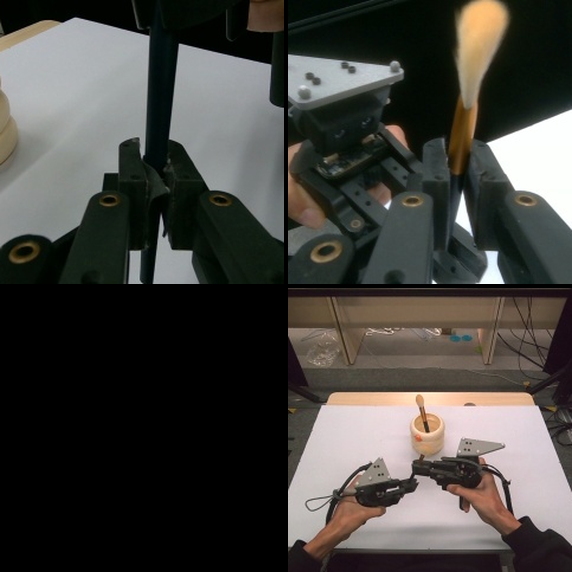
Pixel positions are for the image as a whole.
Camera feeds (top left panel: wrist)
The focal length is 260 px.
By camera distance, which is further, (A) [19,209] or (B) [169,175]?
(A) [19,209]

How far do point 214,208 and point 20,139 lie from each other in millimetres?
282

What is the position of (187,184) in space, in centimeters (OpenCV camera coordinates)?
(1.3, 1.2, 7.7)

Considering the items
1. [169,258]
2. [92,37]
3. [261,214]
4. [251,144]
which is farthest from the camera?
[92,37]

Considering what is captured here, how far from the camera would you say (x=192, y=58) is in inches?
18.97

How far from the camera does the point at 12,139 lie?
267 millimetres

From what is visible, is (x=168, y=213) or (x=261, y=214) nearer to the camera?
(x=168, y=213)

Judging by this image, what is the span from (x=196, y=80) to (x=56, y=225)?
12.39 inches

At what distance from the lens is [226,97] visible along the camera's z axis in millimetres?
395

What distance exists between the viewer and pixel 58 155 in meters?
0.283

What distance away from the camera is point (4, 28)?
4.326ft

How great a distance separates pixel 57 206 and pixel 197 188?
0.629ft

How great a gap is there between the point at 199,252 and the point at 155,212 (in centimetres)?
1.8

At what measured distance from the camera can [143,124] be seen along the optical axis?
0.334 m

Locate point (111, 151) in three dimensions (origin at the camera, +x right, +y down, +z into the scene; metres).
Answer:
(-0.035, 0.012, 0.293)

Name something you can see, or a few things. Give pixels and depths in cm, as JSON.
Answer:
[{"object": "dark handle", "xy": [161, 89], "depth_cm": 7.5}]

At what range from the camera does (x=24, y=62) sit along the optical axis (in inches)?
16.98

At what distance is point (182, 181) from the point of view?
7.7cm
